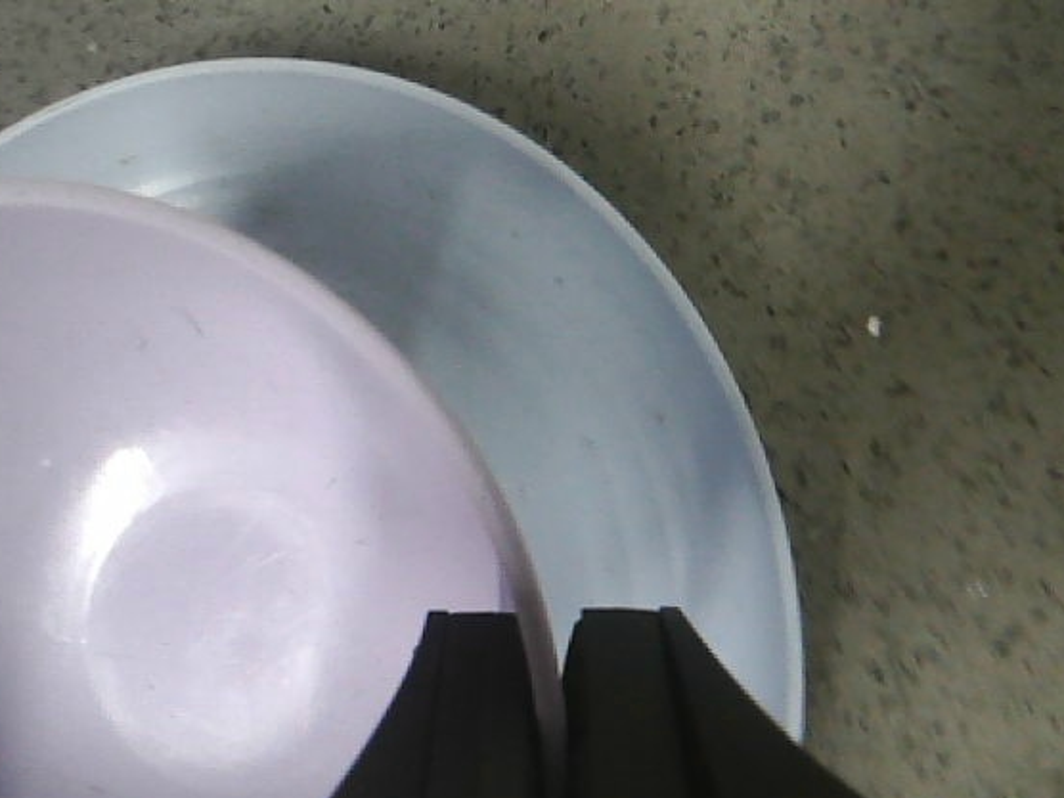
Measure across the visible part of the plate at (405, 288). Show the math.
True span ≈ 16.0 cm
Edge pixels: (131, 79), (794, 585)
Span in the image = √((794 − 131)² + (585 − 79)²) = 834 px
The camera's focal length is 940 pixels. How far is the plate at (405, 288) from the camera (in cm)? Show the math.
Distance = focal length × true span ÷ span in the image = 940 × 16.0 ÷ 834 = 18.0 cm
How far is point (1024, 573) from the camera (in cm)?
17.4
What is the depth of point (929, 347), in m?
0.18
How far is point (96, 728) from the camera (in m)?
0.17
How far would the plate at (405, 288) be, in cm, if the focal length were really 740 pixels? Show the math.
Distance = focal length × true span ÷ span in the image = 740 × 16.0 ÷ 834 = 14.2 cm
